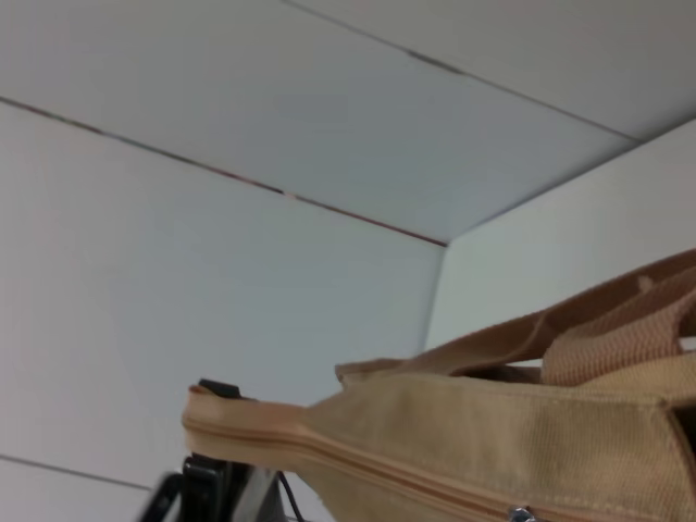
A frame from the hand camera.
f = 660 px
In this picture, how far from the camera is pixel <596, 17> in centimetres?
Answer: 44.4 centimetres.
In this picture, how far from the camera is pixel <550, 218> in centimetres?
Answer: 66.9 centimetres.
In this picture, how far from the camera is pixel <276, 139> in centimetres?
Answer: 74.1 centimetres.
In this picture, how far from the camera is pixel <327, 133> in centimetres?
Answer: 69.6 centimetres.
